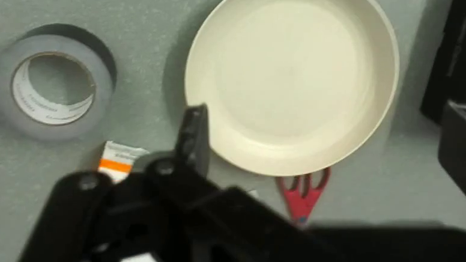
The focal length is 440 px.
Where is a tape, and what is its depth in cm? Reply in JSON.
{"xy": [50, 121], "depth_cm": 46.3}
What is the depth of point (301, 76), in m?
0.533
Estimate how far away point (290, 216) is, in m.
0.602
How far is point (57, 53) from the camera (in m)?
0.433
